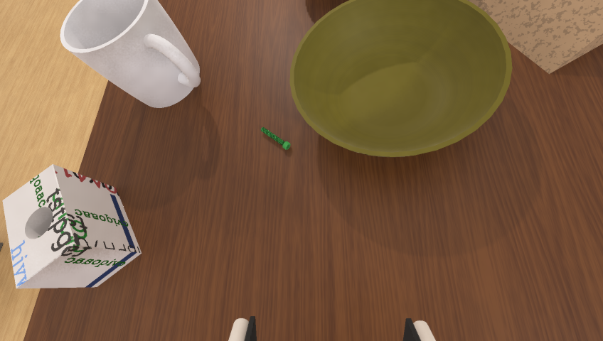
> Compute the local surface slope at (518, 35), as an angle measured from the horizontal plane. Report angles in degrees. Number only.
36
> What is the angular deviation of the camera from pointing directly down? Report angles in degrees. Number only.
25
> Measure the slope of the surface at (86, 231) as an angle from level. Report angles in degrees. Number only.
90
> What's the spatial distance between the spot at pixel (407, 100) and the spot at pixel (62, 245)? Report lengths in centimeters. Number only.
25
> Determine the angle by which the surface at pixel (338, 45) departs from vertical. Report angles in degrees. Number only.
40
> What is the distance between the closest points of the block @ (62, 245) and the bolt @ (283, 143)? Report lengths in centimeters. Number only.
13
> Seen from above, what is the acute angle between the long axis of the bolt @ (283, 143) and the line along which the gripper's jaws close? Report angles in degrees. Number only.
39
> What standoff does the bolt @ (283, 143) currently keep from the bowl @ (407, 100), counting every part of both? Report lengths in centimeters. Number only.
3
